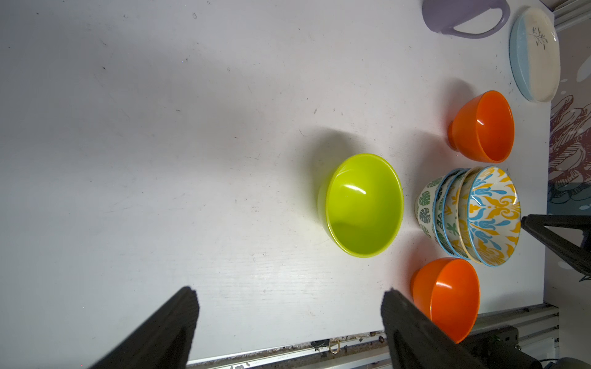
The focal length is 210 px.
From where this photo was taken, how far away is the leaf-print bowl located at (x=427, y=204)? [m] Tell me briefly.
Estimated at 0.299 m.

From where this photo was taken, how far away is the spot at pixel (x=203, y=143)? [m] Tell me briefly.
Estimated at 0.227 m.

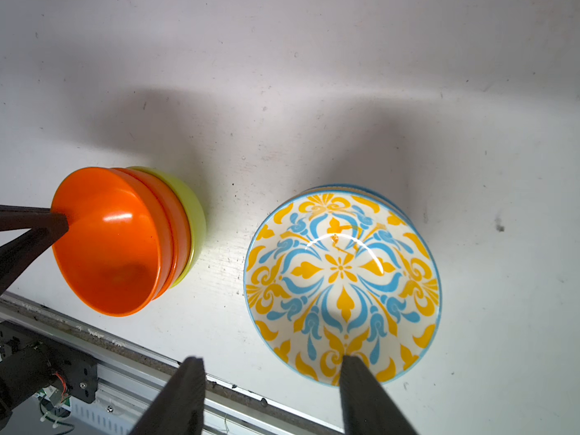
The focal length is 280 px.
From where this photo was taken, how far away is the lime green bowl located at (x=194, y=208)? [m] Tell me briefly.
Estimated at 0.261 m.

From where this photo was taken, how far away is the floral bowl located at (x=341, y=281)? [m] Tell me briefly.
Estimated at 0.222 m.

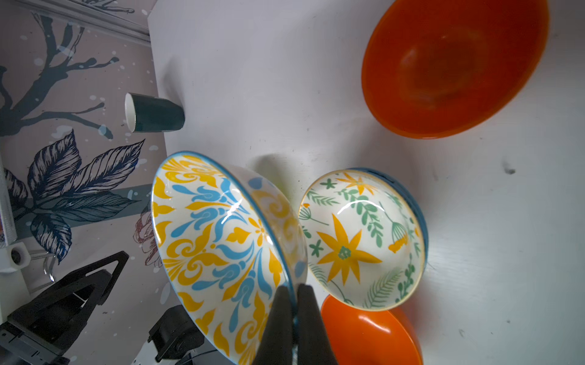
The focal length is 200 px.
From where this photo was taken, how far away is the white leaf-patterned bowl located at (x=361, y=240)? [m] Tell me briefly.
Estimated at 0.225 m.

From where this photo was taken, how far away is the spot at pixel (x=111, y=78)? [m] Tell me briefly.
Estimated at 0.611 m.

